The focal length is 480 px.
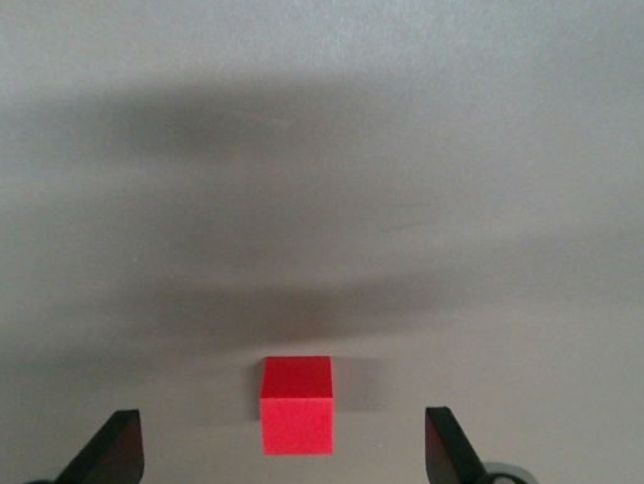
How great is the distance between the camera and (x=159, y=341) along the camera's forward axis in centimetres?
25.1

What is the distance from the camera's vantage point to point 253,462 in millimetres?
282

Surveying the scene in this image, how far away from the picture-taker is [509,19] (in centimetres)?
20.1

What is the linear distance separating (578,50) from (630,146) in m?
0.052

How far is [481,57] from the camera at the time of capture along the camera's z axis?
206mm

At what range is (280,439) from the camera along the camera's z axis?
23.4 centimetres

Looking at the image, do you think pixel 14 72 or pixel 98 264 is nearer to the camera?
pixel 14 72

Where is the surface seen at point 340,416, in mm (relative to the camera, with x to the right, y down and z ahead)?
(10, 98, 272)

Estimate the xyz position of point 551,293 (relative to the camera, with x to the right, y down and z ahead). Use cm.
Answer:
(11.8, 2.6, 24.7)

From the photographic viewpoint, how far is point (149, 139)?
214 mm

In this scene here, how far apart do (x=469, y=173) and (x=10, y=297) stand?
23.5cm

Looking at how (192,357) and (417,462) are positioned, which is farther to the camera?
(417,462)

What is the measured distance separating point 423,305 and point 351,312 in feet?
0.122

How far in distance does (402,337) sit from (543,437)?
0.365ft

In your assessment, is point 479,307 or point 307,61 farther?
point 479,307

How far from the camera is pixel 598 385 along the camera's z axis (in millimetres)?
268

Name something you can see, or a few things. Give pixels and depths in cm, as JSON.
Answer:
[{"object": "red cube", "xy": [296, 406], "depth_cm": 22.8}]

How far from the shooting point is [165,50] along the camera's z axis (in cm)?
20.1
